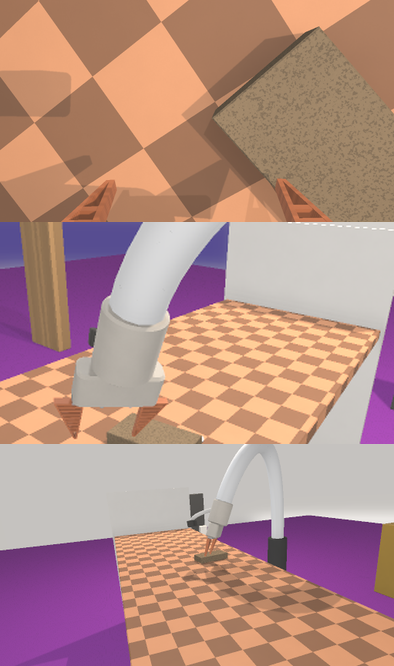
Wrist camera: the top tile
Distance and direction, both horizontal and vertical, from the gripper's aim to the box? right 2.1 in, up 0.8 in
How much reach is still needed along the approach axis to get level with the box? roughly 0.4 in
